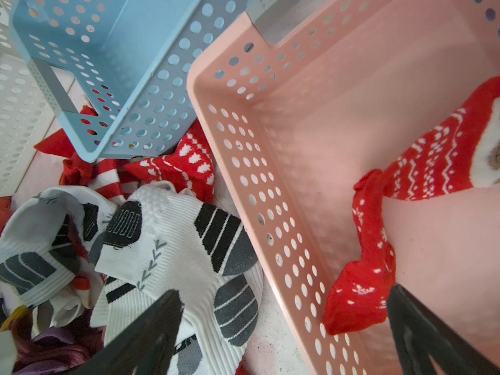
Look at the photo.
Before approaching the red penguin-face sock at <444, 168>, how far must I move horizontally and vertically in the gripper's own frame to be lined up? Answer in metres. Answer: Right 0.114 m, up 0.024 m
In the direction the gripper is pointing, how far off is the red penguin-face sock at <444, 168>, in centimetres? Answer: 7.8 cm
